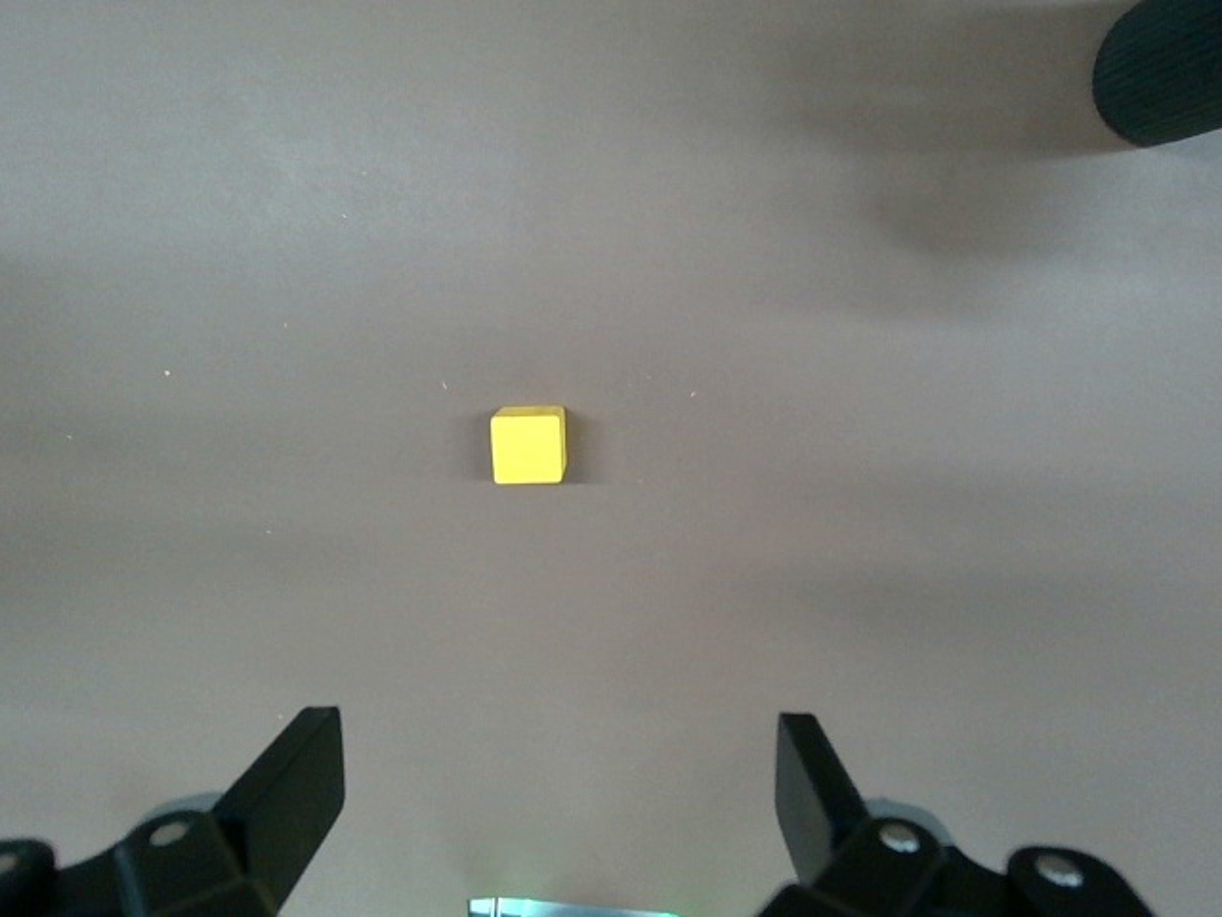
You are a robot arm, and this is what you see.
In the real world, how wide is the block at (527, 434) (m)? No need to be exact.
It's about 0.05 metres across.

